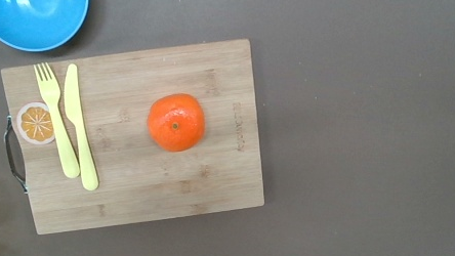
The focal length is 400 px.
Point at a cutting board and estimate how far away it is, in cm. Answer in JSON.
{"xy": [149, 183], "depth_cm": 55.6}
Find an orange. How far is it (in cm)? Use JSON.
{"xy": [175, 118], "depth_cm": 48.3}
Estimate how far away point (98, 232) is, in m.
0.578
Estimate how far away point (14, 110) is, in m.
0.524
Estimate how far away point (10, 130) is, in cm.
54.1
